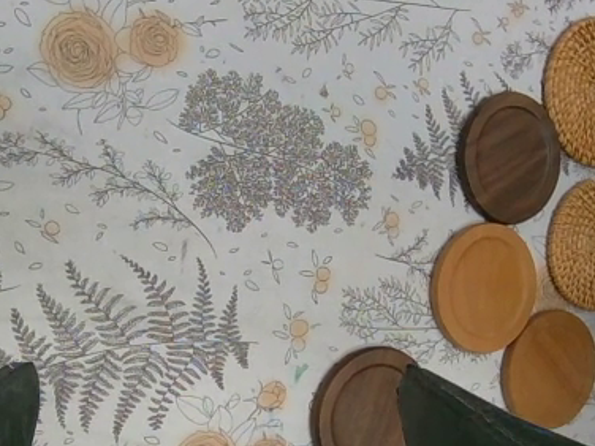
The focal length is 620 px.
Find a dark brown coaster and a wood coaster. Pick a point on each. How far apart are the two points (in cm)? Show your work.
Dark brown coaster: pixel (510, 138), depth ≈ 42.2 cm
Wood coaster: pixel (485, 272), depth ≈ 42.4 cm
Difference in the image plane ≈ 9.4 cm
Depth difference = 42.4 - 42.2 = 0.2 cm
Straight-line distance = √(difference in the image plane² + depth difference²) = √(9.4² + 0.2²) = 9.4 cm
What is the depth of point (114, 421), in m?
0.342
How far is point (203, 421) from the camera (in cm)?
36.2
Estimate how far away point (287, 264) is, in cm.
37.3
